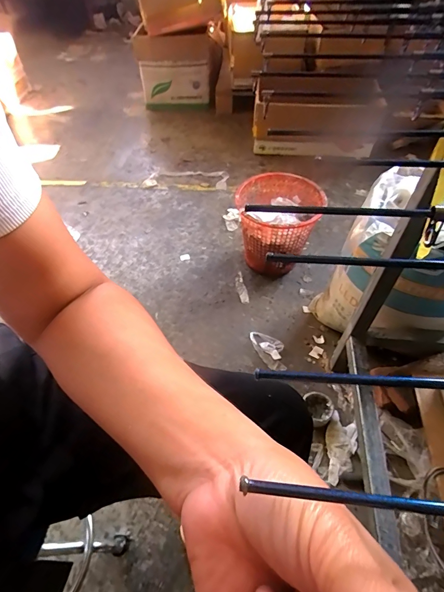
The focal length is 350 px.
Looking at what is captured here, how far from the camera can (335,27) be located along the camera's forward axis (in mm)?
1307

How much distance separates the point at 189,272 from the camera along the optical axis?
49.77 inches

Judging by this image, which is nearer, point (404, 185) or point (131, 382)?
point (131, 382)

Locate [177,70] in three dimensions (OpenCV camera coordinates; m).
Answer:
(-0.233, -1.160, 1.883)

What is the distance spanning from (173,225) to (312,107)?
28.87 inches

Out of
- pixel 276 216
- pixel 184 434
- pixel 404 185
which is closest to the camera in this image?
pixel 184 434

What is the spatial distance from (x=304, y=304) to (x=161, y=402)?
3.319 feet

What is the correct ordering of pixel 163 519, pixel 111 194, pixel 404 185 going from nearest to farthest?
pixel 163 519 < pixel 404 185 < pixel 111 194

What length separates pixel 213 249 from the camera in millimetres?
1351

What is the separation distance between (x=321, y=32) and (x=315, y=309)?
109.5cm

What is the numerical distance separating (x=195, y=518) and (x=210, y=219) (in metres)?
1.374

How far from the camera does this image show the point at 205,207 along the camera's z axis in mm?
1512

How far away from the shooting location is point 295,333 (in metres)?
1.095

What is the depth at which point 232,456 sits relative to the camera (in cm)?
15.4

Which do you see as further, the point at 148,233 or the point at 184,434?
the point at 148,233

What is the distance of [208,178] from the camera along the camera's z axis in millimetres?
1621

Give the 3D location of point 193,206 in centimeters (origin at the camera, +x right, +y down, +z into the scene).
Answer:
(-12.2, -37.6, 150.6)

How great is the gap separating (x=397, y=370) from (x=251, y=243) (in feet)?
1.885

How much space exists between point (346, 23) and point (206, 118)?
93.3cm

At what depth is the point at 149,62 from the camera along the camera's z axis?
1.872 meters

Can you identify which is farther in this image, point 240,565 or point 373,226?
point 373,226

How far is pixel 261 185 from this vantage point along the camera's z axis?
4.077 ft

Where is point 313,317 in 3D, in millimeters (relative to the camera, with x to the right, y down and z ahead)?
(293, 72, 1125)
